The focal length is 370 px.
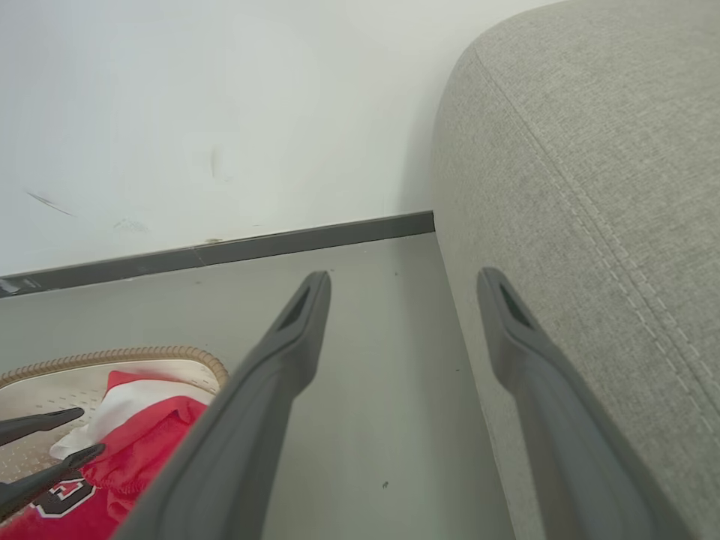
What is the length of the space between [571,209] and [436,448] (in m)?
0.33

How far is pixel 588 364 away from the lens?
144mm

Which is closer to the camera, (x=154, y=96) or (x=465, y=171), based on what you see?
(x=465, y=171)

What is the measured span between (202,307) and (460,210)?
0.46 m

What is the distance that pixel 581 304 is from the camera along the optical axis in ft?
0.50

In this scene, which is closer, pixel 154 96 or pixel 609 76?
pixel 609 76

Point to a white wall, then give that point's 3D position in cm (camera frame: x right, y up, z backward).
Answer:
(167, 112), at (-22.5, 18.5, -44.4)

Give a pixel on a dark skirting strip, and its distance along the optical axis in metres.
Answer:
[204, 256], 0.635 metres

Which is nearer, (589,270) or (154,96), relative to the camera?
(589,270)

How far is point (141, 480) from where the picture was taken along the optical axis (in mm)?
341

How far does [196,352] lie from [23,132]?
0.37m

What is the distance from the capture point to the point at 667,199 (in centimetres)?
13.6

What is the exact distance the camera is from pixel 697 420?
0.343ft

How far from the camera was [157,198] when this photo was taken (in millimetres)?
543

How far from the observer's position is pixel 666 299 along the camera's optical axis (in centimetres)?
12.2

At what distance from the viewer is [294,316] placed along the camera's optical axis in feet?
0.31

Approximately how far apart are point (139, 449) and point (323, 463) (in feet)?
0.61

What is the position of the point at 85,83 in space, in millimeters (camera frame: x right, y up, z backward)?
(-302, 206, -414)

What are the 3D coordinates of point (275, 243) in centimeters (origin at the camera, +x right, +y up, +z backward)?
(-13.6, 4.4, -62.1)
